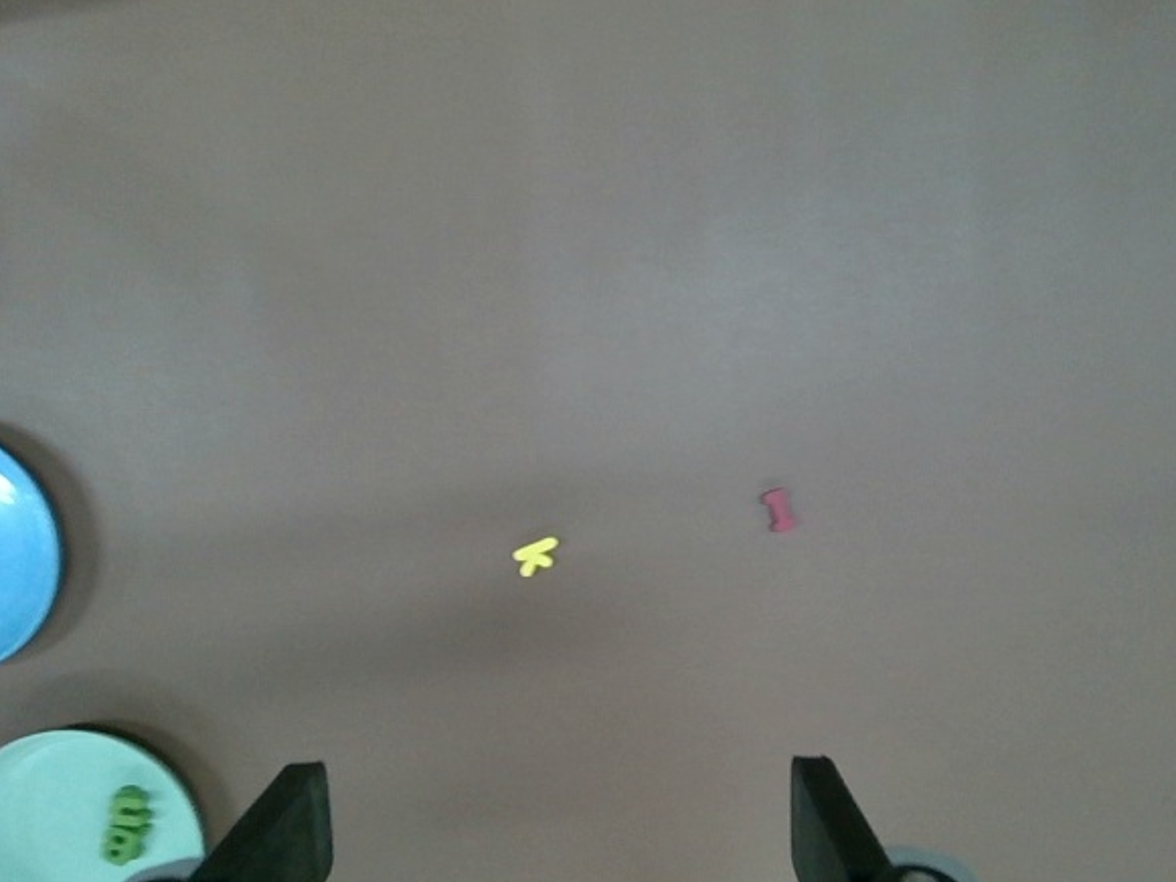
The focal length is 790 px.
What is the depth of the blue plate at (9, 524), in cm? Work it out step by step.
True size: about 15.4 cm
Opposite edges: (11, 456), (11, 654)
Size in the image = 654 - 456 = 198 px
Distance from the camera = focal length * true size / size in the image = 790 * 15.4 / 198 = 61.4 cm
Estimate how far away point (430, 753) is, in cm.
62.6
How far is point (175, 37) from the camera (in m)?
0.56
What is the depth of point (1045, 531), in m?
0.59
